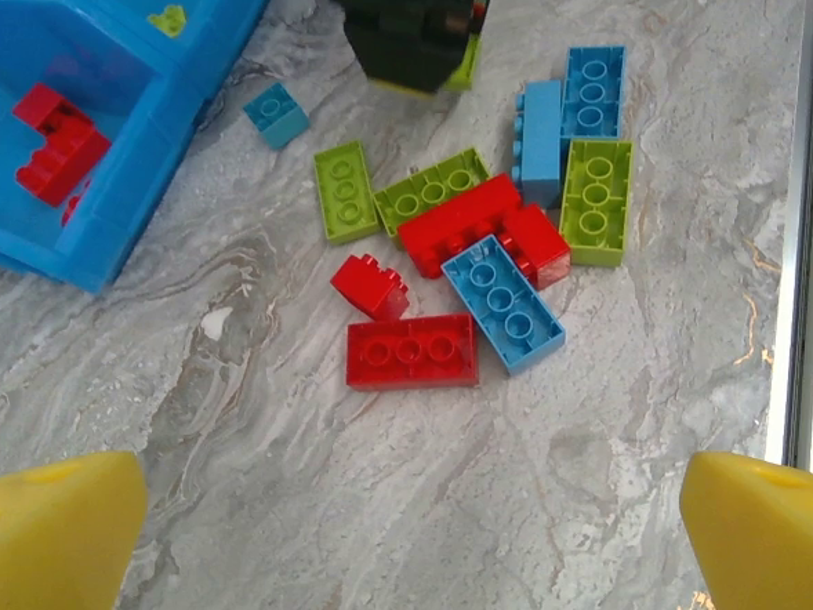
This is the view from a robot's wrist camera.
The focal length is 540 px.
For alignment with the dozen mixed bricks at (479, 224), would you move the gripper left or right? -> The answer is right.
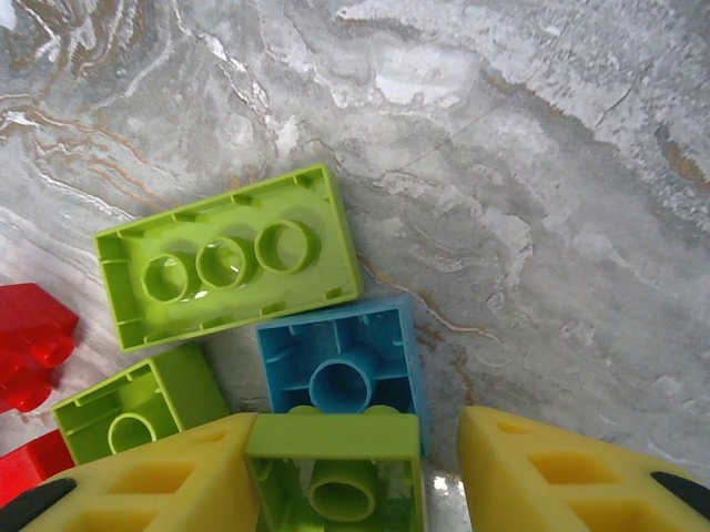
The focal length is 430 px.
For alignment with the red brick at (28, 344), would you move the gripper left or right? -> The answer is left.
